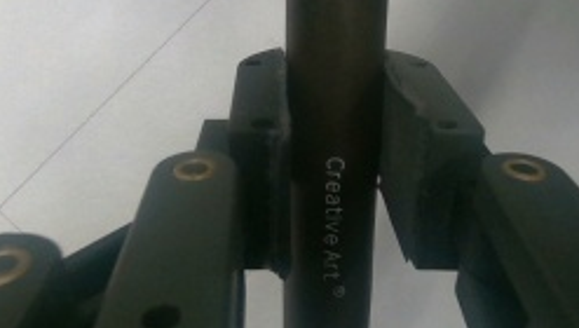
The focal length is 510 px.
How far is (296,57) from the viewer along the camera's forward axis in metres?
0.09

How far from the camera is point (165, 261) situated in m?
0.06

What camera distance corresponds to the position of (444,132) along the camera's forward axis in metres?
0.08

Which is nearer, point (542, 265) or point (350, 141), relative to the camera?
point (542, 265)

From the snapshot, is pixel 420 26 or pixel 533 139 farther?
pixel 420 26

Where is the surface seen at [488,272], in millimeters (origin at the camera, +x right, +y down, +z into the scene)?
(29, 16, 74)

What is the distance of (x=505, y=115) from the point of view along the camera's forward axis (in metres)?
0.20

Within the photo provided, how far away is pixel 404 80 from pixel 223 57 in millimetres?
137

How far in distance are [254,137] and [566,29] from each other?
19.4 cm

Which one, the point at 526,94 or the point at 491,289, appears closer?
the point at 491,289

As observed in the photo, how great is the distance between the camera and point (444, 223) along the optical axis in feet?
0.29

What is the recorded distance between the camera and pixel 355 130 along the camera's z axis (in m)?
0.09

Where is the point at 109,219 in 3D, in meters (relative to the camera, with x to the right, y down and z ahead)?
(-0.068, 0.021, 0.194)

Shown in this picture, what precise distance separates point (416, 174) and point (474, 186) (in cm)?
1.0

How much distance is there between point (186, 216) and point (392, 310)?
12.7 cm

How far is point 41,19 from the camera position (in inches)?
9.03

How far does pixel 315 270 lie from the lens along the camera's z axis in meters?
0.10

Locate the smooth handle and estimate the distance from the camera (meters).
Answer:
(334, 97), 0.092 meters
